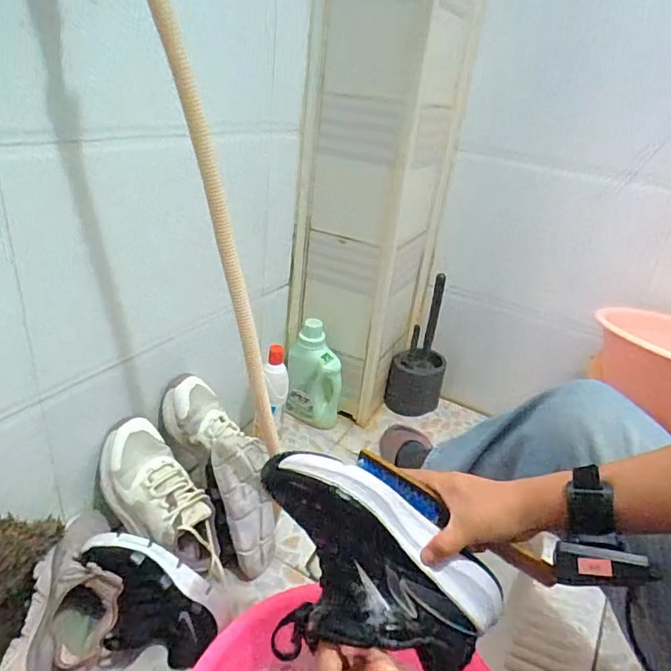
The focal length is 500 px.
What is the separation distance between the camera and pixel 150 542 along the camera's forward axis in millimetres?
662

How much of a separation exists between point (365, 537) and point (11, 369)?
0.45 metres

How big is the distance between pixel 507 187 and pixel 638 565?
0.80 m

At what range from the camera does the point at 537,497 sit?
1.476 feet

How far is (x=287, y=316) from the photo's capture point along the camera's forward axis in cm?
106.8

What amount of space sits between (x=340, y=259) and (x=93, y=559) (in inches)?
25.88

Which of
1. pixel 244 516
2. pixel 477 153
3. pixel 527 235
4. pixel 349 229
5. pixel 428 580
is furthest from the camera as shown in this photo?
pixel 349 229

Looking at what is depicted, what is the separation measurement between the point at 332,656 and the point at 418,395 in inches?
31.89

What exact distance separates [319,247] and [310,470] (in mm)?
633

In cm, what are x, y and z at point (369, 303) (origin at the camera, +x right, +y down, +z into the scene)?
(7.1, -6.8, 107.1)

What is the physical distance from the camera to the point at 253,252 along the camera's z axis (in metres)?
1.07

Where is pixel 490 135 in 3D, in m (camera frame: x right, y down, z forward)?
(0.286, -0.371, 0.933)

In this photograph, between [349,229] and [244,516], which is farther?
[349,229]

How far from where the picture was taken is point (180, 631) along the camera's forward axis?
66.2 cm

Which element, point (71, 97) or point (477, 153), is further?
point (477, 153)

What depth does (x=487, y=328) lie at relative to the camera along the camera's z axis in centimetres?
122.9

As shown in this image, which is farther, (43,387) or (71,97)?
(43,387)

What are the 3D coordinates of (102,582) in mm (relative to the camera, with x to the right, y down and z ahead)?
(-288, 305, 622)

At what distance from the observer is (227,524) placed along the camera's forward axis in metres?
0.75

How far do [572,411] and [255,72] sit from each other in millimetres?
717

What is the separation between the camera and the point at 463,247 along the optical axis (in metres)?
1.15

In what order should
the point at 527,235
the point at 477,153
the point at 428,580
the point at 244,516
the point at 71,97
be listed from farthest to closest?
1. the point at 527,235
2. the point at 477,153
3. the point at 244,516
4. the point at 71,97
5. the point at 428,580

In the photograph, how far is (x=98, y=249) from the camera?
2.142ft
